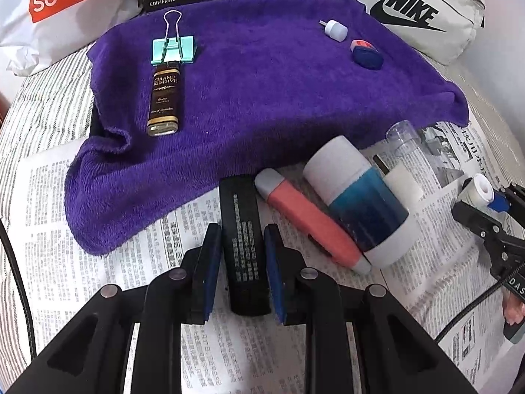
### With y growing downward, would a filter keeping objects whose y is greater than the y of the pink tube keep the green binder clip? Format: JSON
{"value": "no"}

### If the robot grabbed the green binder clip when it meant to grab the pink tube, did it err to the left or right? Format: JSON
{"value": "left"}

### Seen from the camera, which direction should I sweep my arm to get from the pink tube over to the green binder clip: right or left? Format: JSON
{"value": "left"}

